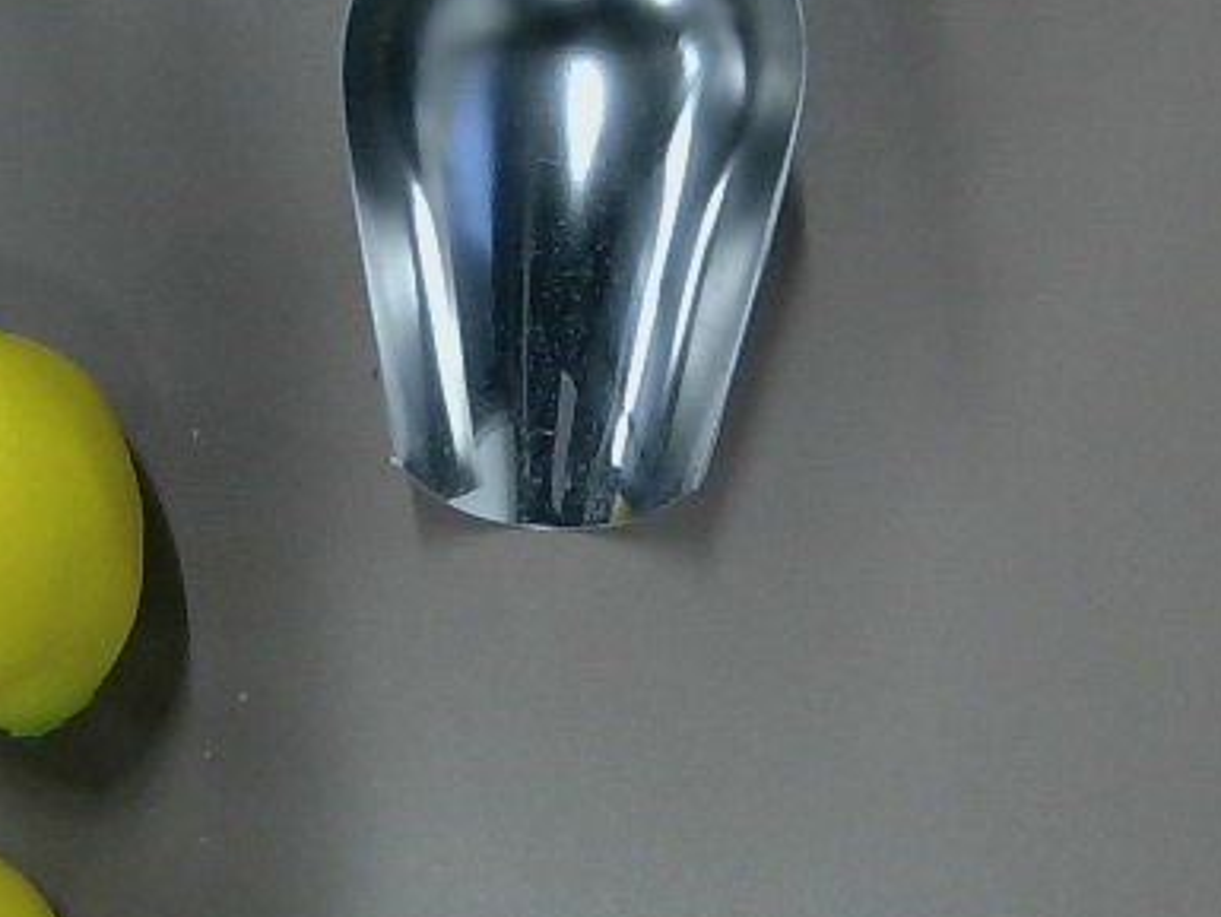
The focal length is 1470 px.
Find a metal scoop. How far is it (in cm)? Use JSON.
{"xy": [575, 33], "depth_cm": 31.0}
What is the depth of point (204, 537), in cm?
35.7
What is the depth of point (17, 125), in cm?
35.7
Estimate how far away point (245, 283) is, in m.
0.355
